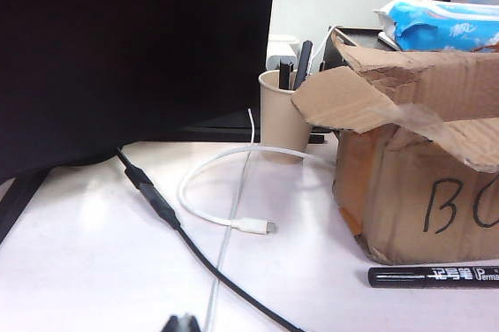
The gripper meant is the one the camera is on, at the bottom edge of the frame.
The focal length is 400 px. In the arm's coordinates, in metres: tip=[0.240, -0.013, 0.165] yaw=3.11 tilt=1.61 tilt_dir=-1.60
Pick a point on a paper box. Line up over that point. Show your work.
Paper box: at (415, 114)
Where the gripper would land: below the picture
Error right in the picture: about 0.129 m
Error up in the picture: about 0.178 m
Picture right, in the arm's axes = (cos(yaw), sin(yaw)) = (cos(3.11), sin(3.11)) = (-1.000, 0.032)
Picture up, in the arm's axes = (-sin(yaw), cos(yaw)) = (-0.032, -1.000)
Move = error right * picture right + error up * picture up = 0.129 * (-1.000, 0.032) + 0.178 * (-0.032, -1.000) = (-0.135, -0.174) m
Goal = tip + move = (0.240, -0.013) + (-0.135, -0.174) = (0.105, -0.187) m
Length of the move = sqrt((-0.135)^2 + (-0.174)^2) = 0.220 m
Already lined up (within 0.02 m)? 0.220 >= 0.02, so no
